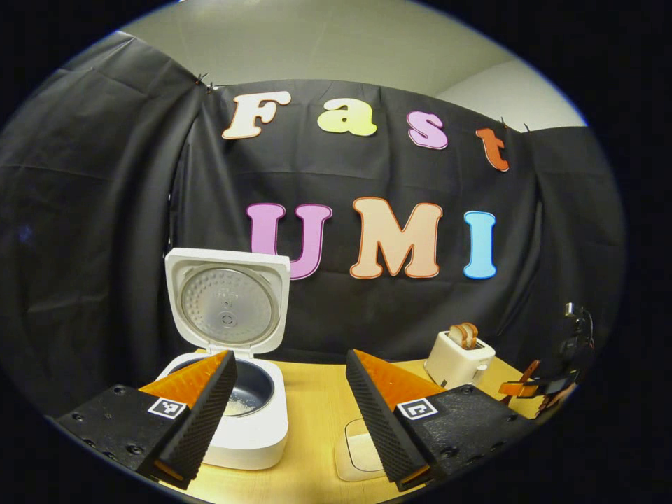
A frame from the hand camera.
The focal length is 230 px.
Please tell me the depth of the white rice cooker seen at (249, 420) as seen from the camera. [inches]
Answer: Around 8.4 in
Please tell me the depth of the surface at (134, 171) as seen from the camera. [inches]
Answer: Around 17.0 in
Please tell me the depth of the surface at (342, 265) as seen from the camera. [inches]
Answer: Around 29.5 in
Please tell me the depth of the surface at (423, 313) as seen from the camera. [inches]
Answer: Around 30.7 in
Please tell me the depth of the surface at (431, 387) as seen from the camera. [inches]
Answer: Around 3.5 in
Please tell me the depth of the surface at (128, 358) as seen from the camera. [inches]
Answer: Around 15.8 in
